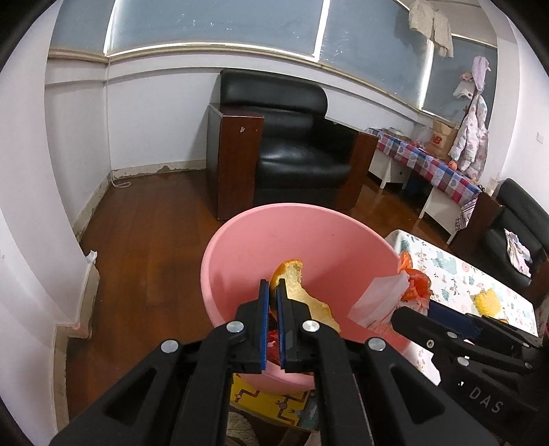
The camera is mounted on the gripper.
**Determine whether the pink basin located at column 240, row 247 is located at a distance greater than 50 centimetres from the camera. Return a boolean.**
False

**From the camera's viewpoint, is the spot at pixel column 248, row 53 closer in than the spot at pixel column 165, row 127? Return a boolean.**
True

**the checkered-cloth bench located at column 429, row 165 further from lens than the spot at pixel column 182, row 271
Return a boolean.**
True

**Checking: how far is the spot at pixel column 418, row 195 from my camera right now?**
190.1 centimetres

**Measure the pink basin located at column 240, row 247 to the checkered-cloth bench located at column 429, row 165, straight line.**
177.7 centimetres

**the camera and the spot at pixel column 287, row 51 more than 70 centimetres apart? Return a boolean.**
True

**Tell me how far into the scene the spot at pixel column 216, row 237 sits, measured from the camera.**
20.3 centimetres

